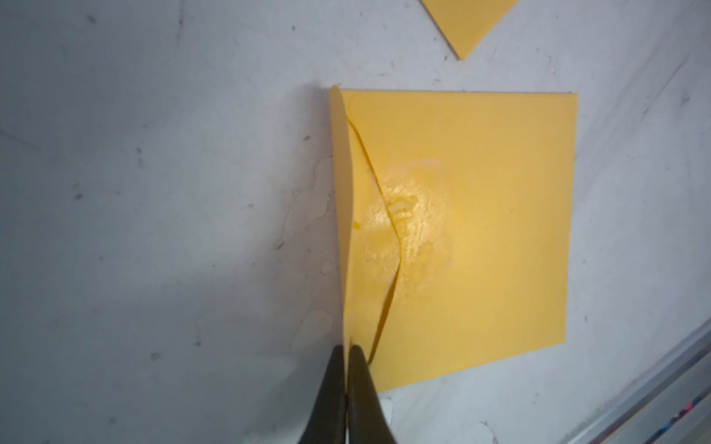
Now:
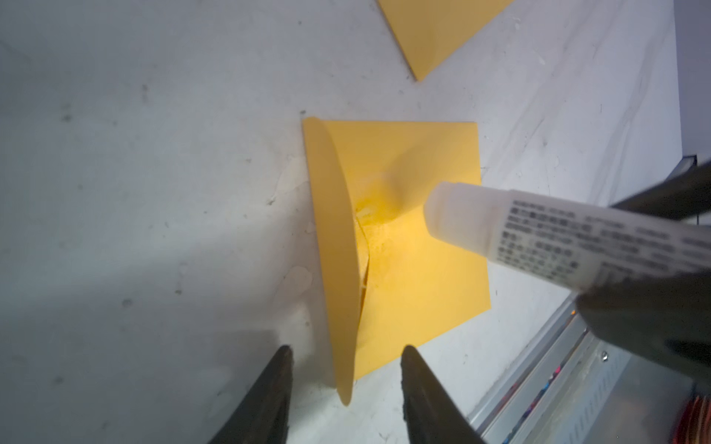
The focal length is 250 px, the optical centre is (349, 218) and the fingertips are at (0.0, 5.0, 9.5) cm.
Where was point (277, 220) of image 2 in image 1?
[288, 264]
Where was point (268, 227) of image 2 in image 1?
[279, 272]
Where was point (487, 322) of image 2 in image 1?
[571, 354]
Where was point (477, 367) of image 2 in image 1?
[553, 408]
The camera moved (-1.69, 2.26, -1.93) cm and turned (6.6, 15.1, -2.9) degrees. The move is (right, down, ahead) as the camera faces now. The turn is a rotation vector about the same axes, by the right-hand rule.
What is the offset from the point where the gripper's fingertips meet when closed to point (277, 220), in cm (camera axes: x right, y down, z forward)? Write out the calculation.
Match in image 1: (288, 264)
Lens distortion: small
With the camera's turn undone = (288, 264) rotated by (-6.6, -15.1, 2.9) degrees = (205, 296)
Parallax in y = 296 - 220 = 76 px
Pixels from centre = 296 - 218 = 78 px
Depth = (focal length * move down - pixels from centre * move ahead) / parallax = (250 * 2.26 - 78 * (-1.93)) / 76 = (565 - (-150.54)) / 76 = 715.54 / 76 = 9.4 cm
Right of the camera = (x - centre x) * depth / focal length = (277 - 349) * 9.4 / 250 = -2.7 cm
Down from the camera = (y - centre y) * depth / focal length = (220 - 218) * 9.4 / 250 = 0.1 cm
Offset = (right, down, depth) - fingertips = (-2.7, 0.1, 9.4) - (0.0, 5.0, 9.5) = (-2.7, -4.9, -0.1) cm
If I closed now, would that point be between the fingertips? no
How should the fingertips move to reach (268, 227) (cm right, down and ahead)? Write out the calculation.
Match in image 1: (279, 272)
Lens distortion: small
With the camera's turn undone = (279, 272) rotated by (-6.6, -15.1, 2.9) degrees = (192, 306)
Parallax in y = 306 - 227 = 79 px
Pixels from centre = 306 - 218 = 88 px
Depth = (focal length * move down - pixels from centre * move ahead) / parallax = (250 * 2.26 - 88 * (-1.93)) / 79 = (565 - (-169.84)) / 79 = 734.84 / 79 = 9.3 cm
Right of the camera = (x - centre x) * depth / focal length = (268 - 349) * 9.3 / 250 = -3.0 cm
Down from the camera = (y - centre y) * depth / focal length = (227 - 218) * 9.3 / 250 = 0.3 cm
Offset = (right, down, depth) - fingertips = (-3.0, 0.3, 9.3) - (0.0, 5.0, 9.5) = (-3.0, -4.7, -0.2) cm
If I closed now, would that point be between the fingertips? no
